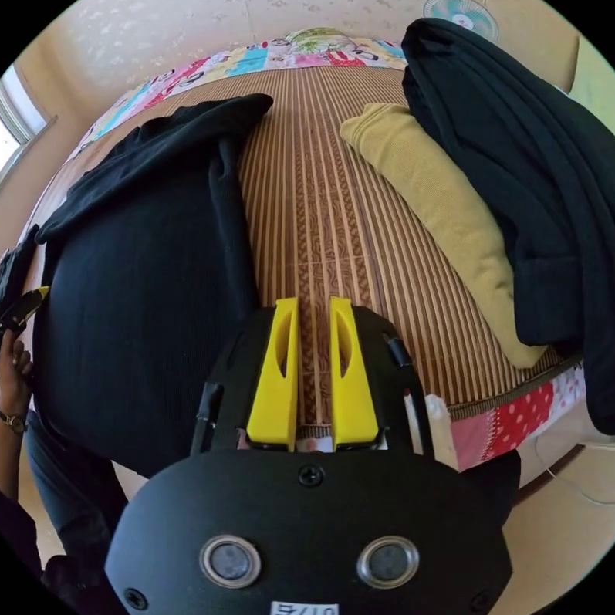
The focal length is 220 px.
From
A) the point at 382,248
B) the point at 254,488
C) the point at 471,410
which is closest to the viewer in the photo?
the point at 254,488

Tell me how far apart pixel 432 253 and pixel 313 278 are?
4.88 inches

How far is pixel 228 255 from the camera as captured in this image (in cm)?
19.3

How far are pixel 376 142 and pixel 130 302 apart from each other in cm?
33.2

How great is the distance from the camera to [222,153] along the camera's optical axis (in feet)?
0.712

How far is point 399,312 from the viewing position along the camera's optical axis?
17.6 cm

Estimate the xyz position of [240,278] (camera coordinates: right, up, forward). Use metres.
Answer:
(-0.060, 0.026, 0.186)

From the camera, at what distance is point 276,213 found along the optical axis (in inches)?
9.04

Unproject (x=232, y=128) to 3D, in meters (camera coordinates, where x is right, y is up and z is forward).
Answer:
(-0.102, 0.242, 0.224)

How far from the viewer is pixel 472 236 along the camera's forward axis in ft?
0.489

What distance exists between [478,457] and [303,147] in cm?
42.6

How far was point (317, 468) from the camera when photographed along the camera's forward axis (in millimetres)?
45

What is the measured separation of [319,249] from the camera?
207mm

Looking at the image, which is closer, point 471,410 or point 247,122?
point 471,410

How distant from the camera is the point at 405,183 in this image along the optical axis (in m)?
0.194

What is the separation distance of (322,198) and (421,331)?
0.176 m

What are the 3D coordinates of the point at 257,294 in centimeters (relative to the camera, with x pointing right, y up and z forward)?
(-4.5, 1.2, 19.1)

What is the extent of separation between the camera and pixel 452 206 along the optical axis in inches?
6.19

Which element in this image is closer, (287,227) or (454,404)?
(454,404)

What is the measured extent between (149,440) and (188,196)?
278 millimetres

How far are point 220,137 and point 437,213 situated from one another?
27.8cm

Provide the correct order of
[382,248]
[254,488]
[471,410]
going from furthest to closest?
1. [382,248]
2. [471,410]
3. [254,488]
